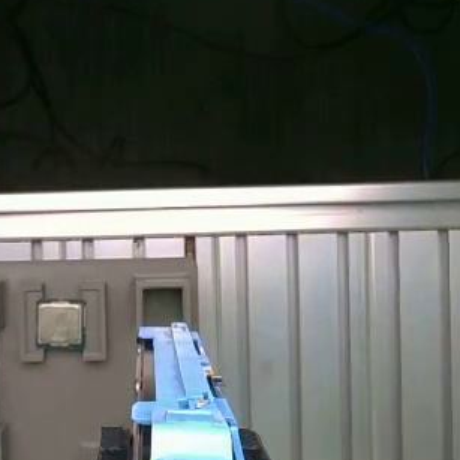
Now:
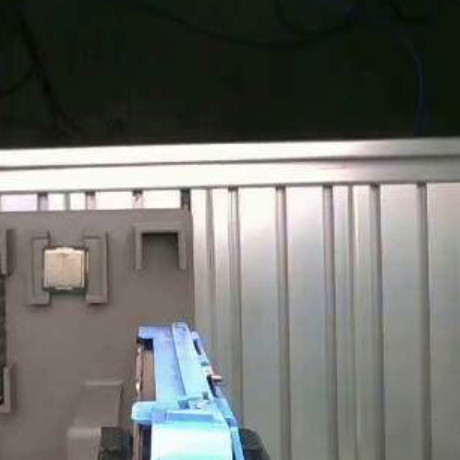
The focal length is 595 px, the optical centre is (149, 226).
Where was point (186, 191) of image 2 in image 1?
[190, 238]
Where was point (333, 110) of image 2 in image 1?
[339, 124]
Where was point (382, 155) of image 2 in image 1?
[401, 199]
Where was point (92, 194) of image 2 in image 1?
[89, 241]
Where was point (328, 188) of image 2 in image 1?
[343, 235]
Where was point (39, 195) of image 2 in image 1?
[33, 243]
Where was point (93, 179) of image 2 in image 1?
[91, 225]
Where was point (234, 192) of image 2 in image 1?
[242, 240]
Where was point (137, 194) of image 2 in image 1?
[138, 241]
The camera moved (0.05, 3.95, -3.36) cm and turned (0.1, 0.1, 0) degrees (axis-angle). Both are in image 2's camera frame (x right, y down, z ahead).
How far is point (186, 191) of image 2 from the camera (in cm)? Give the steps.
In image 1: (190, 238)
Lens distortion: small
With the camera's turn undone = (190, 238) rotated by (-0.1, -0.1, 0) degrees = (189, 239)
Disparity in y = 239 - 191 = 48 px
Pixels from centre = 239 - 226 = 13 px
Depth = (focal length · move down - pixels from centre · move ahead) / disparity = (595 · 3.95 - 13 · (-3.36)) / 48 = (2350.25 - (-43.68)) / 48 = 2393.93 / 48 = 49.9 cm
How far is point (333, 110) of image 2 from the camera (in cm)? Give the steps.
In image 1: (339, 124)
Lens distortion: small
With the camera's turn undone = (339, 124) rotated by (-0.1, -0.1, 0) degrees = (338, 125)
Disparity in y = 125 - 110 = 15 px
Pixels from centre = 125 - 226 = -101 px
Depth = (focal length · move down - pixels from centre · move ahead) / disparity = (595 · 3.95 - (-101) · (-3.36)) / 15 = (2350.25 - 339.36) / 15 = 2010.89 / 15 = 134.1 cm
